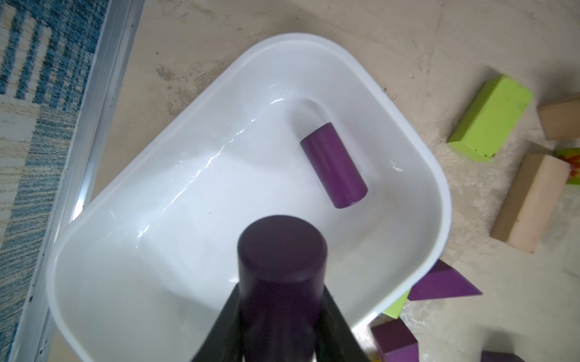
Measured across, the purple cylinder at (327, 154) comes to 2.8 cm.
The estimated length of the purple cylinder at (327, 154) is 6.0 cm.
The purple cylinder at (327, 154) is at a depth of 15.3 cm.
